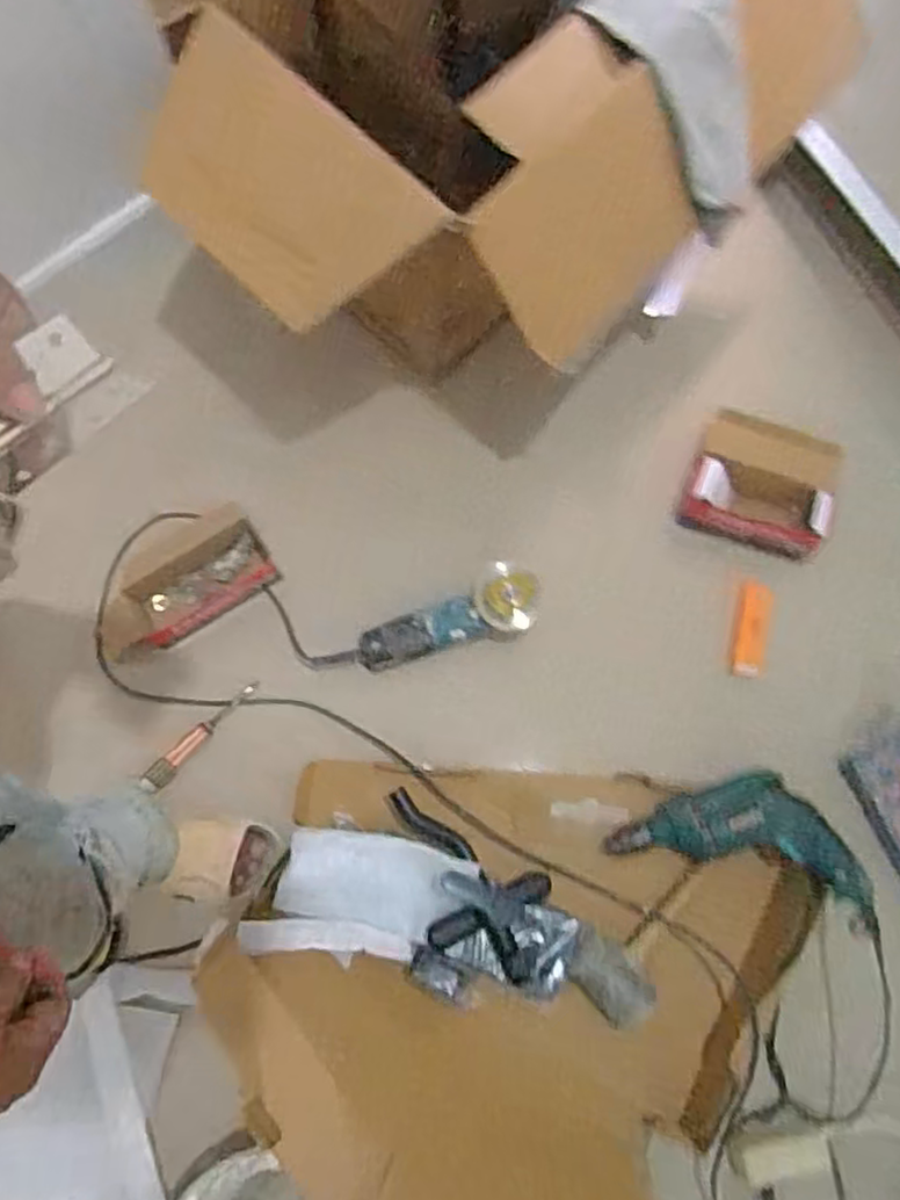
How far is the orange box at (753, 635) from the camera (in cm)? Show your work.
Opposite edges: (757, 582), (743, 677)
Real size parallel to the image plane ≈ 14.0 cm
Apparent size = √((757 - 743)² + (677 - 582)²) = 96 px
Focal length ≈ 810 px
Distance = focal length × real size / apparent size = 810 × 14.0 / 96 = 118.1 cm
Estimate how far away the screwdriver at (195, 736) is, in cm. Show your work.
Opposite edges: (143, 790), (250, 684)
Real size parallel to the image plane ≈ 20.7 cm
Apparent size = √((250 - 143)² + (790 - 684)²) = 151 px
Distance = focal length × real size / apparent size = 810 × 20.7 / 151 = 111.0 cm
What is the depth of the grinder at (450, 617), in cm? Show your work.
Opposite edges: (365, 669), (536, 578)
Real size parallel to the image plane ≈ 27.3 cm
Apparent size = √((536 - 365)² + (669 - 578)²) = 194 px
Distance = focal length × real size / apparent size = 810 × 27.3 / 194 = 114.0 cm
